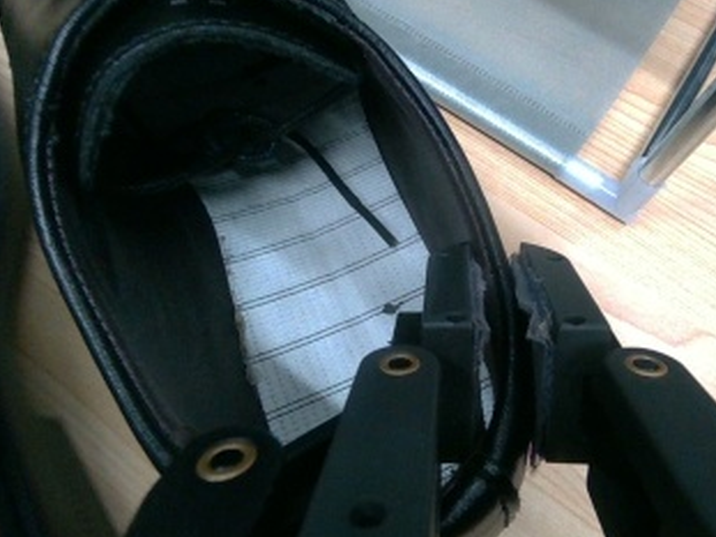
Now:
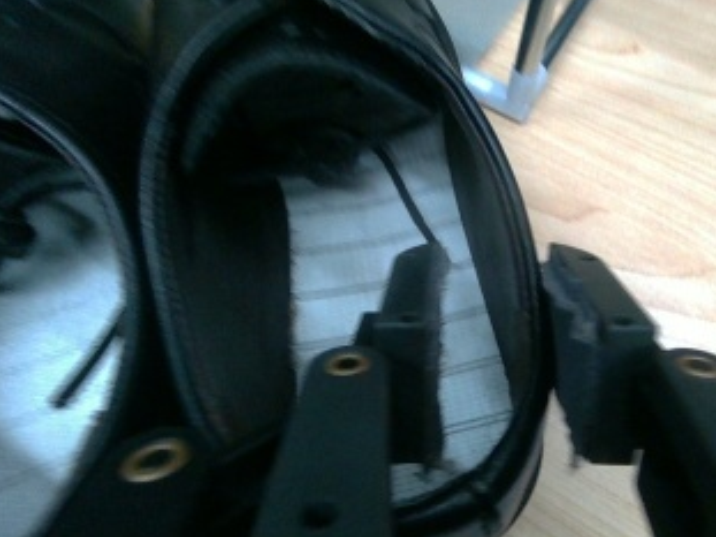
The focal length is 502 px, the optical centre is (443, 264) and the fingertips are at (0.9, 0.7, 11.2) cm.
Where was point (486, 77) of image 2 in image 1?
[595, 169]
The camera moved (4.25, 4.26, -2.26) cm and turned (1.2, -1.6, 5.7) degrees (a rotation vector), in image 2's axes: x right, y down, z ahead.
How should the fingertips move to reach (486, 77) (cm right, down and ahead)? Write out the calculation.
Same point in image 1: (595, 169)
Lens distortion: small
Corrected for the turn = (595, 169) rotated by (-1.2, 1.6, -5.7) degrees = (600, 164)
Shift in x = 600 − 486 = 114 px
Pixels from centre = 600 − 443 = 157 px
Depth = (focal length × move right − pixels from centre × move ahead) / shift = (502 × 4.25 − 157 × (-2.26)) / 114 = (2133.5 − (-354.82)) / 114 = 2488.32 / 114 = 21.8 cm
Right of the camera = (x − centre x) × depth / focal length = (486 − 443) × 21.8 / 502 = 1.9 cm
Down from the camera = (y − centre y) × depth / focal length = (77 − 264) × 21.8 / 502 = -8.1 cm
Offset = (right, down, depth) − fingertips = (1.9, -8.1, 21.8) − (0.9, 0.7, 11.2) = (1.0, -8.8, 10.6) cm
Would closing now pinch that exact spot? no
